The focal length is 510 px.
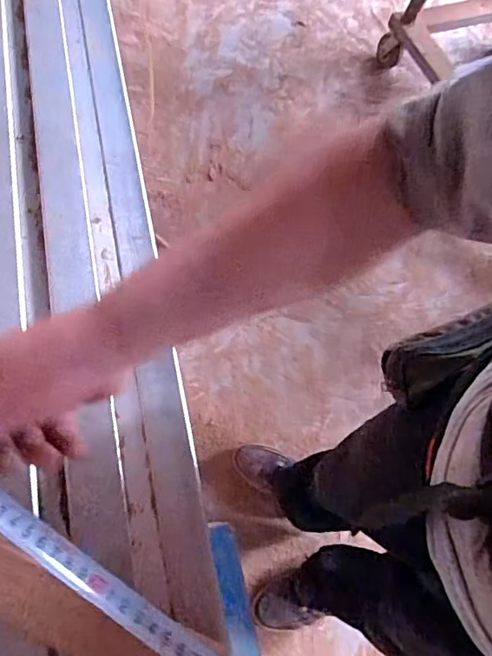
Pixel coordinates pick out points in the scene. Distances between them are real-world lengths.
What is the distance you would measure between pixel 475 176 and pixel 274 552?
108.9cm

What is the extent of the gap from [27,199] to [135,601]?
0.37 metres

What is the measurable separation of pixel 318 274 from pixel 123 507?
225mm

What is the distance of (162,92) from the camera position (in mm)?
1618

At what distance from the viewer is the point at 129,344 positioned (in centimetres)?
30.4

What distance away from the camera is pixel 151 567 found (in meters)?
0.38

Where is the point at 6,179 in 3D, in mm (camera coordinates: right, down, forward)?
(-244, -152, 478)

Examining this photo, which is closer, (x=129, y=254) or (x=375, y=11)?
(x=129, y=254)

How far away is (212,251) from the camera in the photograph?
12.07 inches

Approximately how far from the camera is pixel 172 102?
1611mm

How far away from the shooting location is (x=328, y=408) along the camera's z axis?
52.50 inches

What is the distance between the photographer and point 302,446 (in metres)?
1.27

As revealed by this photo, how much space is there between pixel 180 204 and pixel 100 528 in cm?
118.2

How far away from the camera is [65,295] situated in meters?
0.43

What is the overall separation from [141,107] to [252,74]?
0.43 metres

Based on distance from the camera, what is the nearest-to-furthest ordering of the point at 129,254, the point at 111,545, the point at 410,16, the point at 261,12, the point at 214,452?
the point at 111,545
the point at 129,254
the point at 214,452
the point at 410,16
the point at 261,12

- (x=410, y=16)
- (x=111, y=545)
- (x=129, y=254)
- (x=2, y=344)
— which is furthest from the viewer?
(x=410, y=16)

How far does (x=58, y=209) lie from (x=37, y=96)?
154 mm

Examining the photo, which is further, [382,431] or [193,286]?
[382,431]

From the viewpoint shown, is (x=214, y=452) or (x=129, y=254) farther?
(x=214, y=452)

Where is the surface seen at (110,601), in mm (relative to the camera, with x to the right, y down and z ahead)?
(-80, 154, 297)

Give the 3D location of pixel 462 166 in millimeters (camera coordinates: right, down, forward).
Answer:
(114, -90, 280)

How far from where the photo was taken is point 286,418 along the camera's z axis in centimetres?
131.1
